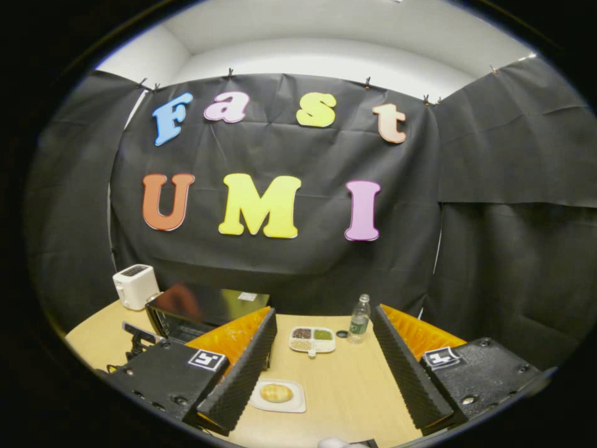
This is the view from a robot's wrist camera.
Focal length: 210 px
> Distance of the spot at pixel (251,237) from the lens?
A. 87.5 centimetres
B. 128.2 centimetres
A. 87.5 centimetres
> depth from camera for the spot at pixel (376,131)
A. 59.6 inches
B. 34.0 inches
B. 34.0 inches
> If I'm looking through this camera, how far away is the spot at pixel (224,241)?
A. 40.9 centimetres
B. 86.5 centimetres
B. 86.5 centimetres
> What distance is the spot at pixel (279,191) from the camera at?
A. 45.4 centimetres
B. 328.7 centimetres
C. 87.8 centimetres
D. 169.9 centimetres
C. 87.8 centimetres
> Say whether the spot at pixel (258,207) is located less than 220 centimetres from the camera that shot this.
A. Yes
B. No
A. Yes
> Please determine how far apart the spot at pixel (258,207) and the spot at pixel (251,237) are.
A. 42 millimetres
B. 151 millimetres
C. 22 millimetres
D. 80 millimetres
B. 151 millimetres
